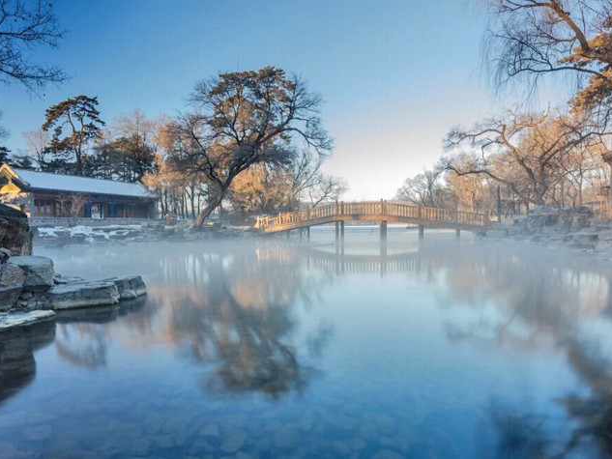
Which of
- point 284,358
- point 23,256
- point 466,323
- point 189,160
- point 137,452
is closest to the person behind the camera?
point 137,452

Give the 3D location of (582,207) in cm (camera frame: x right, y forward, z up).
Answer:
(1468, 2068, 118)

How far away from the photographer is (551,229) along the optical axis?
66.4 feet

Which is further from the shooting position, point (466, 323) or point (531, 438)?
point (466, 323)

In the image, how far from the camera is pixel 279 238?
1144 inches

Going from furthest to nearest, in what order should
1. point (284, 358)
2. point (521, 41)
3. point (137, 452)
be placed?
point (521, 41), point (284, 358), point (137, 452)

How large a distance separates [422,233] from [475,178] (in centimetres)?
1748

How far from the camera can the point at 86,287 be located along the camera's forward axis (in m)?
6.70

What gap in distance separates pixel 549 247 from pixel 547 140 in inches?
336

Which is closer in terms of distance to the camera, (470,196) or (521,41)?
(521,41)

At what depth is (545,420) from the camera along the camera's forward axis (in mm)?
2863

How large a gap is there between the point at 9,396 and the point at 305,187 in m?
35.6

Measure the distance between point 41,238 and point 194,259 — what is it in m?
12.7

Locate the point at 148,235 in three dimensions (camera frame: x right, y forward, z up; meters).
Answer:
(-10.39, 24.30, -0.39)

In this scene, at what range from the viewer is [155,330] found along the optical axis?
17.3 feet

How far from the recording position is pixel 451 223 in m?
23.0

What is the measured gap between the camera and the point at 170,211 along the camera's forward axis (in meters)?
45.8

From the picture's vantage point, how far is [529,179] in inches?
1061

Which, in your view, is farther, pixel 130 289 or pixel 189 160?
pixel 189 160

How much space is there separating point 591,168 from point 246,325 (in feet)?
95.2

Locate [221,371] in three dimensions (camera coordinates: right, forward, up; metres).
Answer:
(-0.86, 3.78, -1.44)

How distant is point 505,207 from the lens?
43367 mm

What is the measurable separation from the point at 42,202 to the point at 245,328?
29327 millimetres
